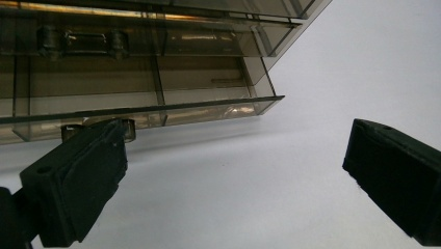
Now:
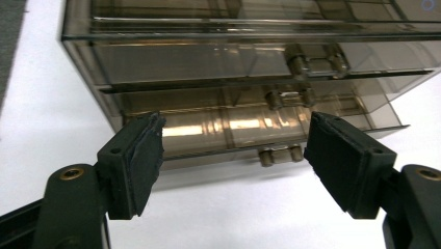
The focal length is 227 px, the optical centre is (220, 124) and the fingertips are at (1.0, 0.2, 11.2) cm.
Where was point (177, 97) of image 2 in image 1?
out of view
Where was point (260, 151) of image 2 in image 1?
[62, 127]
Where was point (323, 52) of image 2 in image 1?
out of view
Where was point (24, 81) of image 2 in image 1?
out of view
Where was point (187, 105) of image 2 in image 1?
out of view
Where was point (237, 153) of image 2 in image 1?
[31, 125]
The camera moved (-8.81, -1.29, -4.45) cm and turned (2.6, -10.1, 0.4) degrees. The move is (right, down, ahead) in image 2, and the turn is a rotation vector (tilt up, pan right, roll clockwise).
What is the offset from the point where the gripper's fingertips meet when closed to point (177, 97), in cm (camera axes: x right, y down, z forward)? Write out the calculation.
In image 1: out of view, so can't triangulate
Estimated depth ≈ 13.4 cm
Right of the camera = (x - centre x) × depth / focal length = (177 - 220) × 13.4 / 227 = -2.5 cm
Down from the camera = (y - centre y) × depth / focal length = (97 - 124) × 13.4 / 227 = -1.6 cm
From the fingertips = (right, down, depth) - fingertips = (-2.5, -1.6, 13.4) - (1.0, 0.2, 11.2) = (-3.5, -1.8, 2.2) cm
If I closed now, would that point be between the fingertips? no
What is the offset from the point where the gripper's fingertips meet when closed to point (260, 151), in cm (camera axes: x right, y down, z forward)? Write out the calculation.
In image 1: (62, 127)
Lens distortion: small
Without the rotation = (62, 127) rotated by (-2.6, 10.1, -0.4) degrees = (115, 137)
Disparity in x = 115 - 260 = -145 px
Pixels from centre = 115 - 220 = -105 px
Depth = (focal length × move right - pixels from centre × move ahead) / disparity = (227 × (-8.81) - (-105) × (-4.45)) / (-145) = (-1999.87 - 467.25) / (-145) = -2467.12 / (-145) = 17.0 cm
Right of the camera = (x - centre x) × depth / focal length = (260 - 220) × 17.0 / 227 = 3.0 cm
Down from the camera = (y - centre y) × depth / focal length = (151 - 124) × 17.0 / 227 = 2.0 cm
From the fingertips = (right, down, depth) - fingertips = (3.0, 2.0, 17.0) - (1.0, 0.2, 11.2) = (2.0, 1.8, 5.8) cm
If I closed now, would that point be between the fingertips? no
